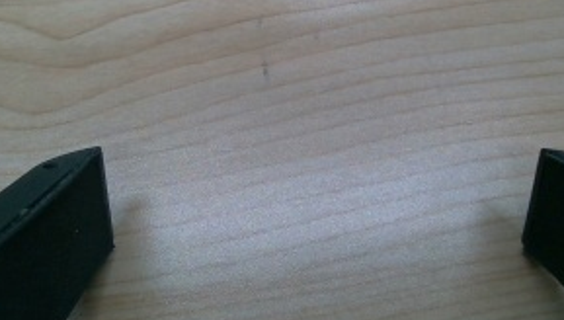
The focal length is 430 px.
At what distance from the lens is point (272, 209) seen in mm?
101

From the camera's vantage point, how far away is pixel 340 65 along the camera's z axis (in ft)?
0.384

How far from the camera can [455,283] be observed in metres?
0.094

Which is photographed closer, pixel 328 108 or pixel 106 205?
pixel 106 205

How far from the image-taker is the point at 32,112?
0.363 ft

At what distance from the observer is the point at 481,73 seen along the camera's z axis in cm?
11.6

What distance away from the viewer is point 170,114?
0.363ft

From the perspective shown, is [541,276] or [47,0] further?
[47,0]

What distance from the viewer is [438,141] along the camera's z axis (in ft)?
0.355

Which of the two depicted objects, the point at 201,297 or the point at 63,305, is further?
the point at 201,297

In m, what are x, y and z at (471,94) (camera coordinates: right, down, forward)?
(0.051, -0.018, 0.114)

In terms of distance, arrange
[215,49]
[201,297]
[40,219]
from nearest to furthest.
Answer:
[40,219]
[201,297]
[215,49]

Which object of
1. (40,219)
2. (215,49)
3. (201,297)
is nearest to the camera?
(40,219)

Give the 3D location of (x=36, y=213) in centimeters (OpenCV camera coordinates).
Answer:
(-3.7, 0.8, 6.3)

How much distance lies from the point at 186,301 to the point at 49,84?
0.070 metres

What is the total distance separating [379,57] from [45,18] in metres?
0.099

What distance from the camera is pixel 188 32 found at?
4.78 inches

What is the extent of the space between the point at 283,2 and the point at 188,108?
4.5cm

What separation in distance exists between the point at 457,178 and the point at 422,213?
0.044 feet

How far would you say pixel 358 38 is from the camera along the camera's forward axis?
121 millimetres

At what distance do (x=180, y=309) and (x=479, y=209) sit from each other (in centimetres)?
7.2

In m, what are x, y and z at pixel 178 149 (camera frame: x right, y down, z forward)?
(-0.026, -0.003, 0.107)
